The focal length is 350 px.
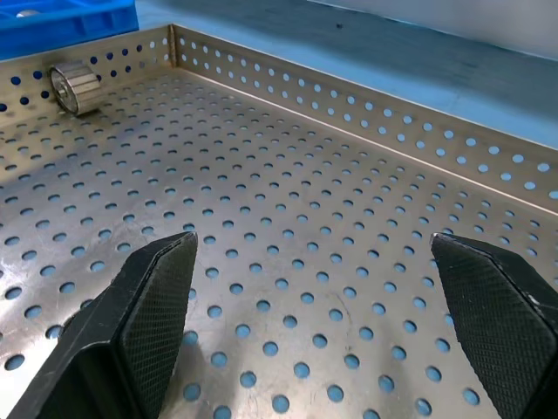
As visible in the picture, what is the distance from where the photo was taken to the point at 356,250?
7.24 inches

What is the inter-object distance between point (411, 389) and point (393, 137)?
0.183 meters

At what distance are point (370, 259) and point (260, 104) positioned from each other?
18.2 centimetres

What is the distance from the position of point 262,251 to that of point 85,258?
0.085 metres

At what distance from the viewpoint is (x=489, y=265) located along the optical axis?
75mm

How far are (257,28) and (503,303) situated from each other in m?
0.486

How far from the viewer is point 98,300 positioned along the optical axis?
0.205 ft

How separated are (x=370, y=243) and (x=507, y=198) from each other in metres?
0.117

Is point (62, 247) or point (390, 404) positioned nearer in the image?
point (390, 404)

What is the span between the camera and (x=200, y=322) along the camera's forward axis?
0.477 ft

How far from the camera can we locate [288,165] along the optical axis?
236mm

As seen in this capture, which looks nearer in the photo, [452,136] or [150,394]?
[150,394]

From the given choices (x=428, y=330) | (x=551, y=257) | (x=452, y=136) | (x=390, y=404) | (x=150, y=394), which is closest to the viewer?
(x=150, y=394)

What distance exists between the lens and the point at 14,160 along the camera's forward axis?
21.3 cm

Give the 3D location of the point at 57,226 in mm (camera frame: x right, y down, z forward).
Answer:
(-110, 8, 177)

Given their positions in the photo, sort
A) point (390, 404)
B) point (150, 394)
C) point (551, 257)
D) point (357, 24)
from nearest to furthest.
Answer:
point (150, 394), point (390, 404), point (551, 257), point (357, 24)

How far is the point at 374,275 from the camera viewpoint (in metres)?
0.173

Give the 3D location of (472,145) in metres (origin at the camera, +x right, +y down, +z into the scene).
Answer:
(0.137, -0.045, 0.234)

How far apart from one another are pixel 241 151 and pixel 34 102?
16.0 cm

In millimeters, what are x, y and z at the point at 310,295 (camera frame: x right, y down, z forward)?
(18, 40, 162)

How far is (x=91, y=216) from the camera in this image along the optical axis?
0.184 m

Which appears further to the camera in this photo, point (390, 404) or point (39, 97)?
point (39, 97)

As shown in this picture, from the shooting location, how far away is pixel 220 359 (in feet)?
0.446
